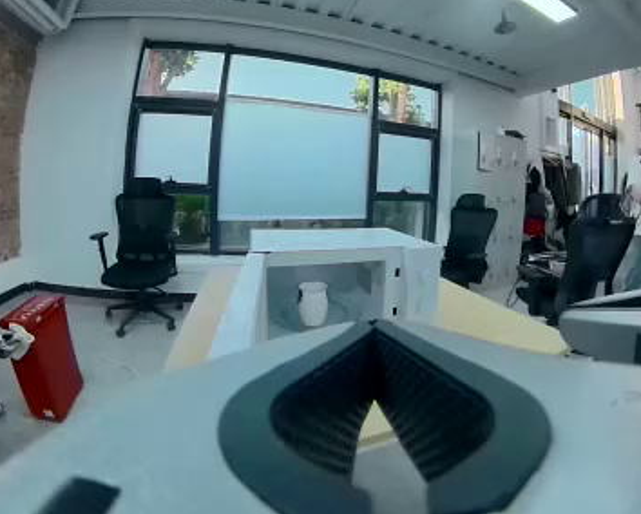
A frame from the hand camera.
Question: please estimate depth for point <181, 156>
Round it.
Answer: The camera is 2.4 metres from point <181, 156>.

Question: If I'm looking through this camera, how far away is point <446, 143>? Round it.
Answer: It's roughly 2.7 metres from the lens.

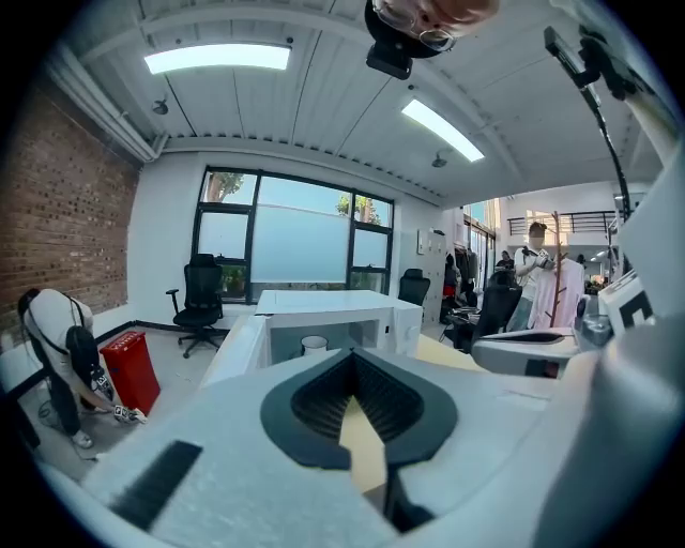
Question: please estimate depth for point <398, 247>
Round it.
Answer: The camera is 2.7 metres from point <398, 247>.

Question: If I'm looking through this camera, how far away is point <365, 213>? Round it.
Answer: It's roughly 2.8 metres from the lens.

